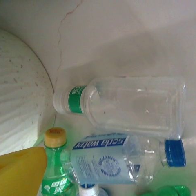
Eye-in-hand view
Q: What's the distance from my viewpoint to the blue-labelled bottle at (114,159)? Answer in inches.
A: 7.4 inches
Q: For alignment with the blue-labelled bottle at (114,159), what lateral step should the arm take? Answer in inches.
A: left 0.4 inches
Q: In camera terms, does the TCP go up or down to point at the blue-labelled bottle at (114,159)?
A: down
